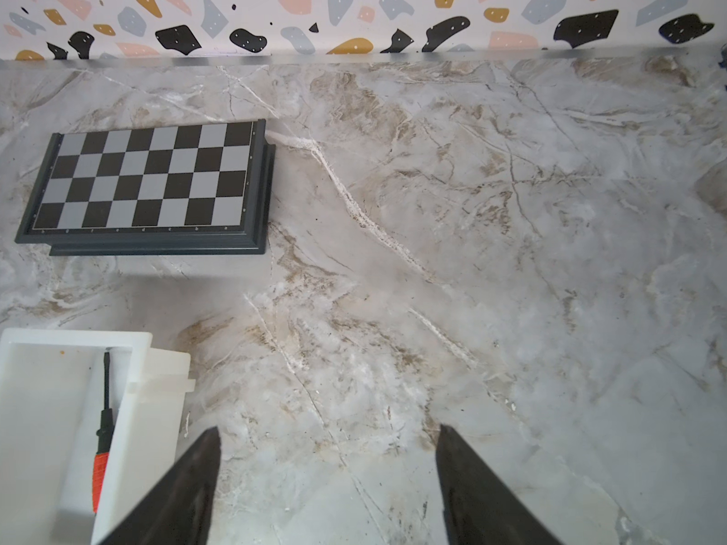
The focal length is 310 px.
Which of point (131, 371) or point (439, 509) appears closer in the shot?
point (131, 371)

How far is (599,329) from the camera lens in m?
0.28

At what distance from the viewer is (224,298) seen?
287 millimetres

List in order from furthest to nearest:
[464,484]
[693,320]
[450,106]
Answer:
[450,106]
[693,320]
[464,484]

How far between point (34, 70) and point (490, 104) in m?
0.61

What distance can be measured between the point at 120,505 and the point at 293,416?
12.5 cm

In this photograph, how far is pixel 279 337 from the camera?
0.909 feet

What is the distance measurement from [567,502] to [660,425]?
90 mm

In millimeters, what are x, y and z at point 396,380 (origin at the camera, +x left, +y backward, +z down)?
(-27, -267, 86)

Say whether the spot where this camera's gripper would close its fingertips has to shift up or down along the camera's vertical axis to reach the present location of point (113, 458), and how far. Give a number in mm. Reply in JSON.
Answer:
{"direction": "down", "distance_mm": 61}

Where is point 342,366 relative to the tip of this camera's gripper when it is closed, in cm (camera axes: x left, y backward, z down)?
(0.7, -17.5, 2.8)

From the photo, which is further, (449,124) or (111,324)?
(449,124)

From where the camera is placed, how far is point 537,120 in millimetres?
339

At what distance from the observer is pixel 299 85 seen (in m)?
0.36

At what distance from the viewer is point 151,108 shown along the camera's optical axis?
358 millimetres

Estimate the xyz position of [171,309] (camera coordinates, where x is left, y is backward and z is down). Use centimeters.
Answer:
(19.1, -28.5, 3.5)

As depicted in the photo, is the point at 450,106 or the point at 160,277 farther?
the point at 450,106

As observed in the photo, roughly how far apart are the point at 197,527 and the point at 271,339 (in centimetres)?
20.5

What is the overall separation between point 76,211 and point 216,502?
290 mm

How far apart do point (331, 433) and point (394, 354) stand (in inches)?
3.20

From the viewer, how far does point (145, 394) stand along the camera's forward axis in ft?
0.65

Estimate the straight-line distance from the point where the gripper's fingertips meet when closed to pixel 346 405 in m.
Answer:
0.18

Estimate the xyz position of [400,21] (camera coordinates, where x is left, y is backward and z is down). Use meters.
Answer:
(-0.041, -0.365, -0.277)

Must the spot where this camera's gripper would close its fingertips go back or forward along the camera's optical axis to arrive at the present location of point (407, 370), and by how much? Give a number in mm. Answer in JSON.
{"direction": "forward", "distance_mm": 175}

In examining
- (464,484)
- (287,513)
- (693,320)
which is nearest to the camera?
(464,484)

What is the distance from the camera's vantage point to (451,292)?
0.29 metres

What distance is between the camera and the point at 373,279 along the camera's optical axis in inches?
11.49
